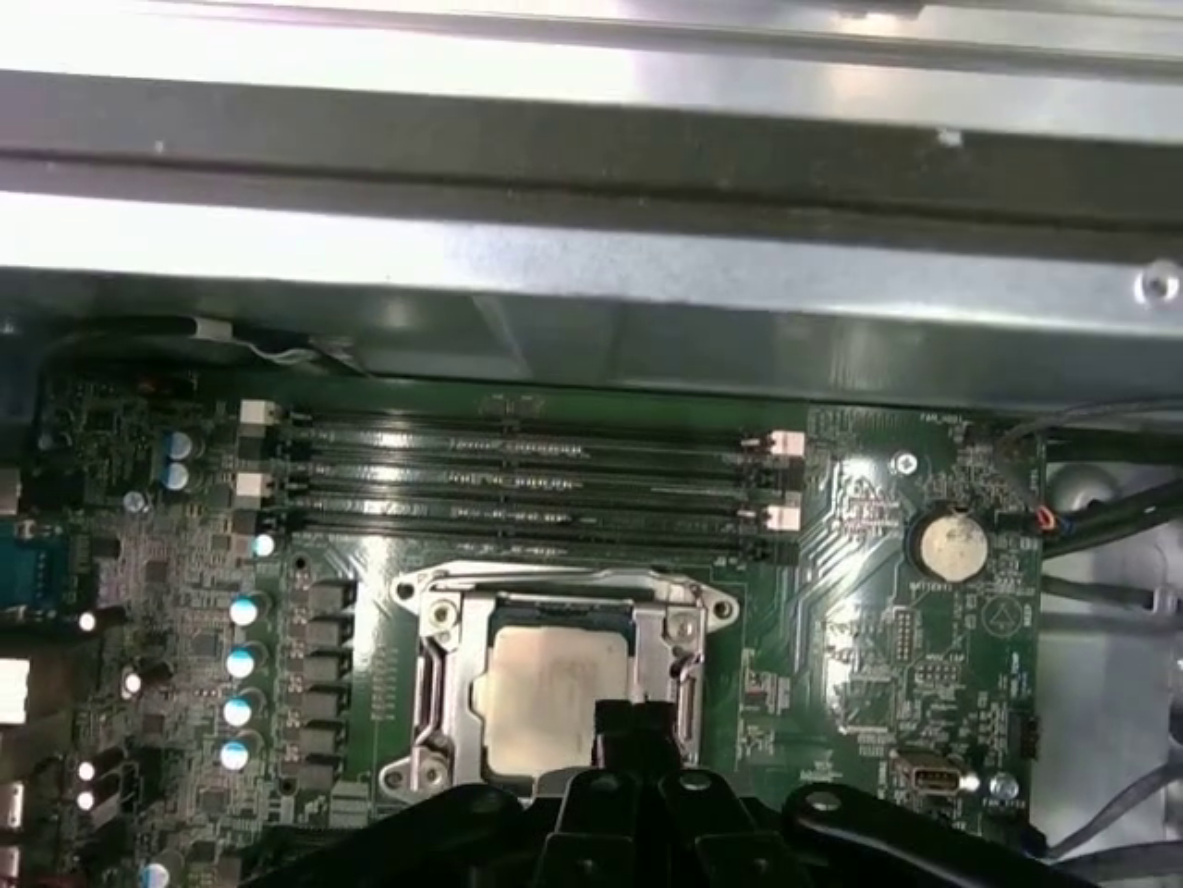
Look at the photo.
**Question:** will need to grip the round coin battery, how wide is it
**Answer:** 2.3 cm

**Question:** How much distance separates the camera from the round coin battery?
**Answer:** 21.3 cm

